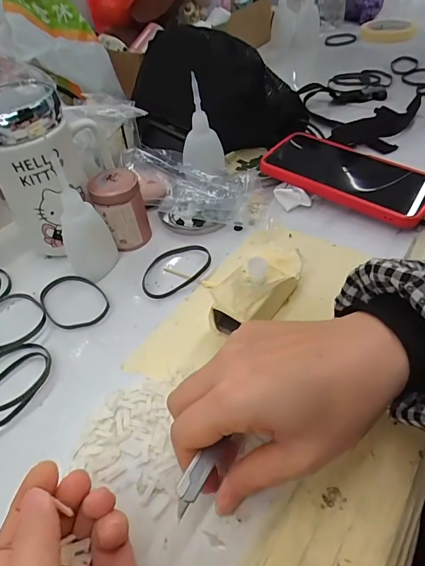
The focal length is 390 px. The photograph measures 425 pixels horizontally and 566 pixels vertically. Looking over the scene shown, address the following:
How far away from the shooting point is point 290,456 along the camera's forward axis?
7.58 inches

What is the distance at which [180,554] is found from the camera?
20.5cm

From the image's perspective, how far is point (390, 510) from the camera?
20.8 cm

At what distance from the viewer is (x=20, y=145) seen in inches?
11.86

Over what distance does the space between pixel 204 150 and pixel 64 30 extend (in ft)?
0.78

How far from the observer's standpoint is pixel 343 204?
0.38 m

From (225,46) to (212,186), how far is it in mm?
198

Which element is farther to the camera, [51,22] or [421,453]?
[51,22]

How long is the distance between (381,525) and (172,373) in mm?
152

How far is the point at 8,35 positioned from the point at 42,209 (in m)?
0.24

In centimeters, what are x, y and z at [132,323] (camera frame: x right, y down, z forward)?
(-6.4, 3.3, 31.4)

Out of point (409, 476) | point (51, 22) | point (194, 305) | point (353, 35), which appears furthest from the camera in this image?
point (353, 35)

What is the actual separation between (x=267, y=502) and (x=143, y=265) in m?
0.22

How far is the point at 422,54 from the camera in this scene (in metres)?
0.83

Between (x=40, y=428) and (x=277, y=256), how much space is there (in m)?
0.21

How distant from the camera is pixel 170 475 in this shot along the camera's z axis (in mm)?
229

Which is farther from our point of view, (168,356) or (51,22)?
(51,22)

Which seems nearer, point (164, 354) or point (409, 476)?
point (409, 476)

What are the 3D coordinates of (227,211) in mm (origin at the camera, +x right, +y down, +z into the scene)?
(15, -69, 379)

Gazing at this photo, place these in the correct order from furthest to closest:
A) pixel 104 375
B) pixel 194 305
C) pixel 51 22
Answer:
1. pixel 51 22
2. pixel 194 305
3. pixel 104 375

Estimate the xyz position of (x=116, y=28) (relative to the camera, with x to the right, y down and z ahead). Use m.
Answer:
(-0.160, -0.423, 0.650)

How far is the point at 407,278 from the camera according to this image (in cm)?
20.0

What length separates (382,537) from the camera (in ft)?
0.66
